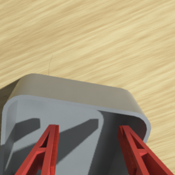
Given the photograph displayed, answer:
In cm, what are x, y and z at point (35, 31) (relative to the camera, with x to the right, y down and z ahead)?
(-3.2, -3.4, 12.3)

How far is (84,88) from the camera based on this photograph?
12.8 cm

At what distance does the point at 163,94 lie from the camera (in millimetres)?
148

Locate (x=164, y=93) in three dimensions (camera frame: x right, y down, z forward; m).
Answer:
(0.054, 0.004, 0.148)

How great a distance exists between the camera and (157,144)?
166mm

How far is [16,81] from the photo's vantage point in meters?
0.14

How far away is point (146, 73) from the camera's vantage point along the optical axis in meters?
0.14

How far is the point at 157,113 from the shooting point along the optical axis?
0.15 meters

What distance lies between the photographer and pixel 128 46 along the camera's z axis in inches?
5.19

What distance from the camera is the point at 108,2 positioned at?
0.395ft

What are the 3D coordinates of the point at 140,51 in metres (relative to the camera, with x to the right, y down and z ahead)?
(0.034, -0.023, 0.134)

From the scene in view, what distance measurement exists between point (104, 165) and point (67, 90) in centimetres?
8.3

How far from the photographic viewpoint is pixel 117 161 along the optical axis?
0.15 meters

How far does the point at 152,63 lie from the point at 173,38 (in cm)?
1.9
